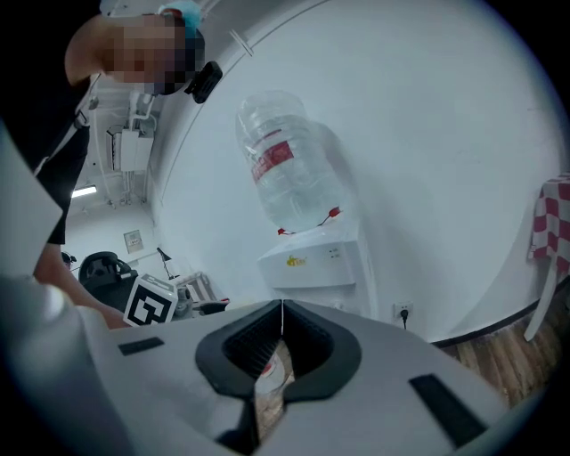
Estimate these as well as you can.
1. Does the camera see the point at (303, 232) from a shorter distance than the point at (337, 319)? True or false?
False
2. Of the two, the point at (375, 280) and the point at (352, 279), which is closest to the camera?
The point at (352, 279)
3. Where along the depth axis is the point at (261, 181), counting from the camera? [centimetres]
37cm
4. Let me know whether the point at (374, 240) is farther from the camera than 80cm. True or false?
False
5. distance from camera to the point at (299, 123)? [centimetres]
32cm
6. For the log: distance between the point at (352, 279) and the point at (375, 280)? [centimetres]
34cm
